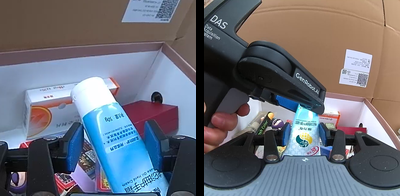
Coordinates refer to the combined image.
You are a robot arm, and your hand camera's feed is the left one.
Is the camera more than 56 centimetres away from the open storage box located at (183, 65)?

no

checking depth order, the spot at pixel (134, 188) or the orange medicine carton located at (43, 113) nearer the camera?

the spot at pixel (134, 188)

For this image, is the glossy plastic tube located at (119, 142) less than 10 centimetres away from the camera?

no

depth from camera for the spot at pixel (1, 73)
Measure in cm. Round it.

21 centimetres

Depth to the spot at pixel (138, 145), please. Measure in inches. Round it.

6 inches

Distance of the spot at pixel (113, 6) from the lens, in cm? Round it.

22 centimetres

